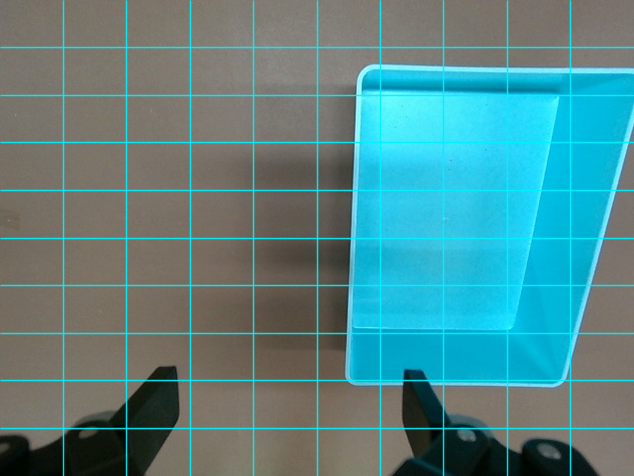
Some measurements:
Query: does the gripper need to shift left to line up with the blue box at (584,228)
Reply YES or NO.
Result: NO
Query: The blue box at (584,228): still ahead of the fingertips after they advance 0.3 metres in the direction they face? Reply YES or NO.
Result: NO
